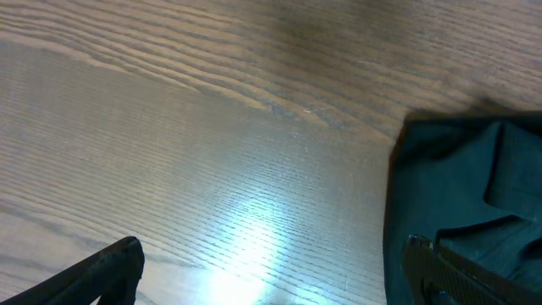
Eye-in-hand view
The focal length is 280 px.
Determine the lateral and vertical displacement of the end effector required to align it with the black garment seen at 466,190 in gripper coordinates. Right by 18.0 centimeters, down by 7.1 centimeters.
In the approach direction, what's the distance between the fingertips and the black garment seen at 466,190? ~14.2 centimeters.
